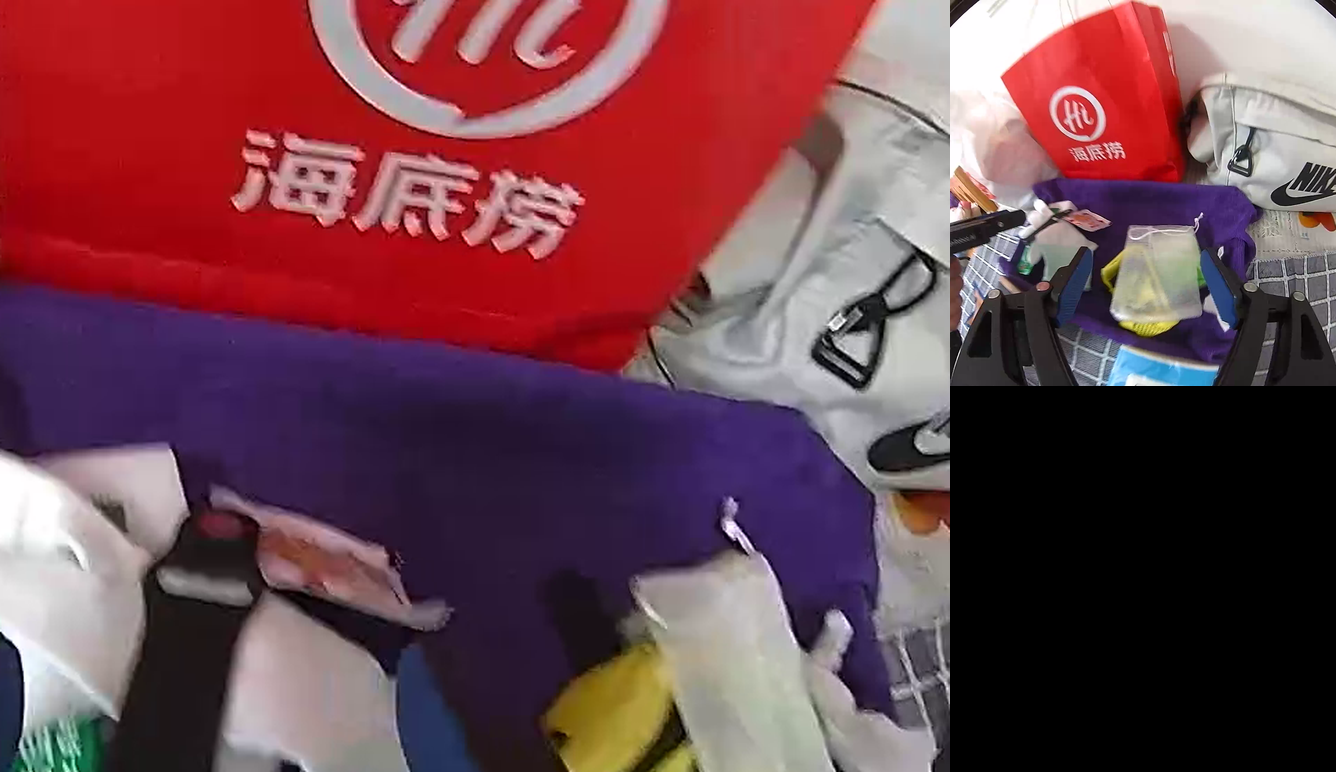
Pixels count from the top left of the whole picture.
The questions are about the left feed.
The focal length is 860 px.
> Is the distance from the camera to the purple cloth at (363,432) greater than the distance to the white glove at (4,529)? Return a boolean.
true
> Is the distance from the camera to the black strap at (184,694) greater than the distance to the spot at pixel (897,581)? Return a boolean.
false
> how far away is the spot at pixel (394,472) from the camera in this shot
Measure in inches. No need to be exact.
around 11 in
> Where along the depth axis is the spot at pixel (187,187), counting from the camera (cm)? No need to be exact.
around 21 cm
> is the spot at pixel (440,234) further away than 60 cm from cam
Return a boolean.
false
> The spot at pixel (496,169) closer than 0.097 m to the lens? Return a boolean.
false
